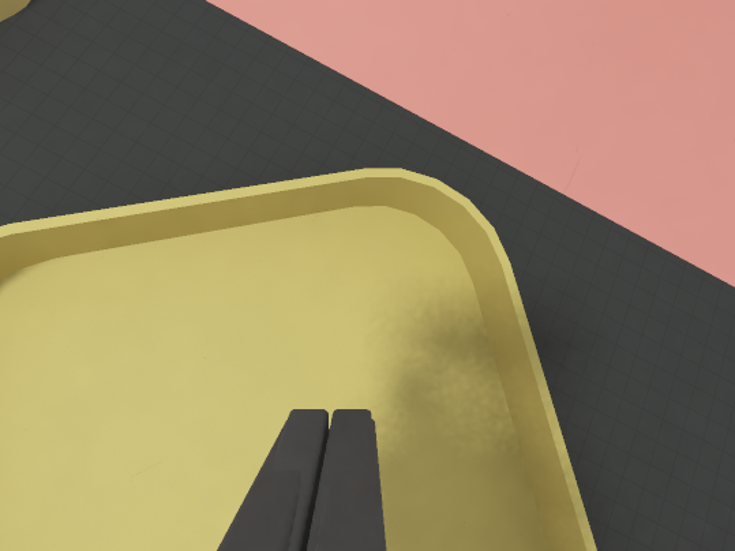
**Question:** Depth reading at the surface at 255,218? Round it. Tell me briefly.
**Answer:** Roughly 22 cm from the viewpoint.

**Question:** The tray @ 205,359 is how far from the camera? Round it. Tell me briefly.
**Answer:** Close to 21 cm.

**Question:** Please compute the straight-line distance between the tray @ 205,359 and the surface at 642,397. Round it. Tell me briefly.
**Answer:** Approximately 21 cm.

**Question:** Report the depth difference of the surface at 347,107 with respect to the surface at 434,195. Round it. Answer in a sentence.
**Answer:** It's 4 cm deeper.

